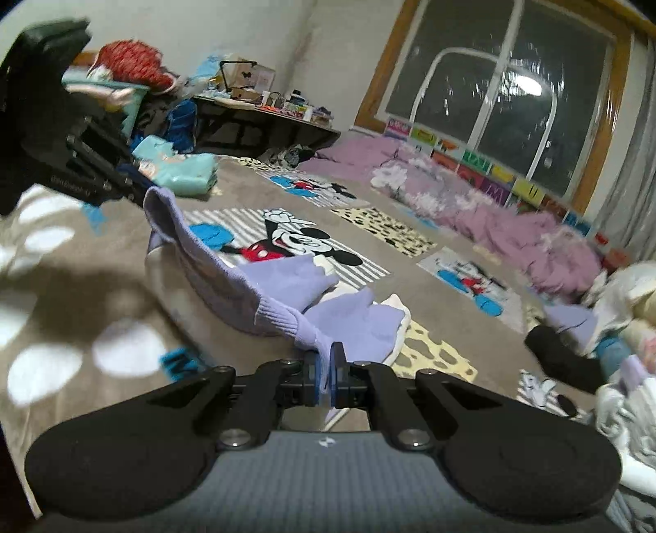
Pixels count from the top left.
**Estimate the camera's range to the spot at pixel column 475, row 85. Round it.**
About 137 cm.

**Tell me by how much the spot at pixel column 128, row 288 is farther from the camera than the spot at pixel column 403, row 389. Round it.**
About 21 cm.

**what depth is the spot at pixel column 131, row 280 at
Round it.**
About 30 cm.

